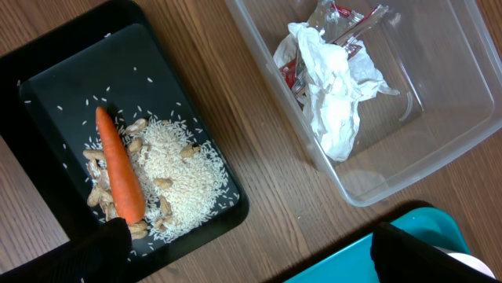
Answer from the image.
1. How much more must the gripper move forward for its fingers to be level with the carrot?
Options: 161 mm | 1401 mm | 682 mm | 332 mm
161 mm
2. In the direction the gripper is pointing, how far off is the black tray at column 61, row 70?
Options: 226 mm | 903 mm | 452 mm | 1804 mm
226 mm
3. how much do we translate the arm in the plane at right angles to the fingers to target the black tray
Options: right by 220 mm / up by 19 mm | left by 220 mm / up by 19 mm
left by 220 mm / up by 19 mm
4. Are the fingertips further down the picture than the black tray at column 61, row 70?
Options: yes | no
yes
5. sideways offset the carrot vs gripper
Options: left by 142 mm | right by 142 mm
left by 142 mm
